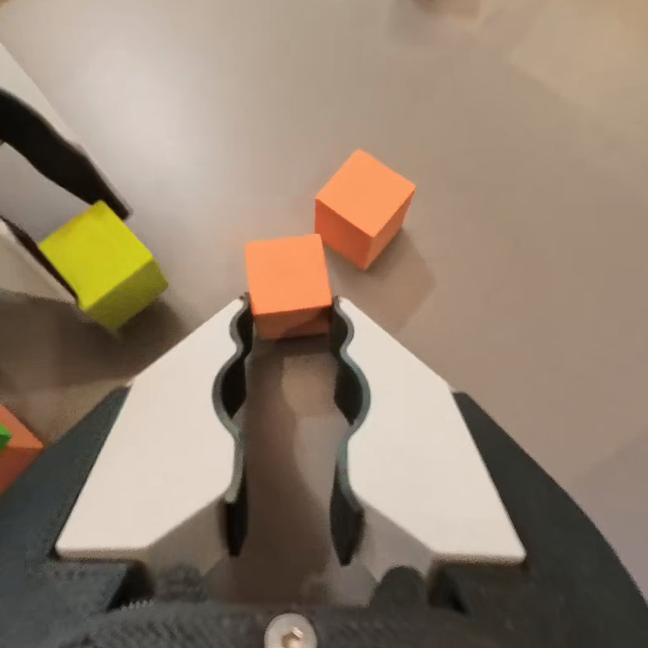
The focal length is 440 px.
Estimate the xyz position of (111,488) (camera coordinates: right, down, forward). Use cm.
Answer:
(-3.5, 2.7, 6.9)

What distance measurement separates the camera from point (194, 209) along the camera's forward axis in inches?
6.95

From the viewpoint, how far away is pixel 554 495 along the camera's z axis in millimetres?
73

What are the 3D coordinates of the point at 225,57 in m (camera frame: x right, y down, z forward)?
(-0.046, -0.121, 0.203)

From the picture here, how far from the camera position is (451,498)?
0.071 m

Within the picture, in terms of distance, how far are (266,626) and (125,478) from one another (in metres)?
0.035

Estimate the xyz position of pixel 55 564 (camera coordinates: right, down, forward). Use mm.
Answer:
(-38, 34, 58)

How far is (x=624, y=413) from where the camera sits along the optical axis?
158mm

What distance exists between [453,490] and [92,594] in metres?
0.055

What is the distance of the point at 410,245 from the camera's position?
0.176m

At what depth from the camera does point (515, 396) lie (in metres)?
0.158

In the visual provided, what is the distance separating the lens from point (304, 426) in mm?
151

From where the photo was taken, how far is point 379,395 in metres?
0.093

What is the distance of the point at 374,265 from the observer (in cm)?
17.2
